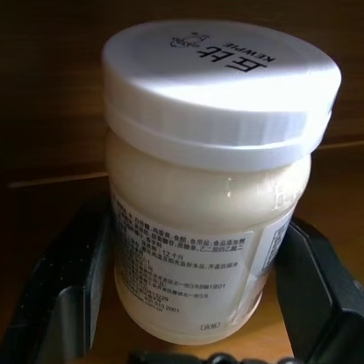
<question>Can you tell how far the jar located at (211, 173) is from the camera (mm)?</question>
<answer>Looks like 64 mm.</answer>
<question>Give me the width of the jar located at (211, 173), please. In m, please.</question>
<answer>It measures about 0.043 m.</answer>
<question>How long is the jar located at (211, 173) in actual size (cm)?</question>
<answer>That's around 8.8 cm.</answer>
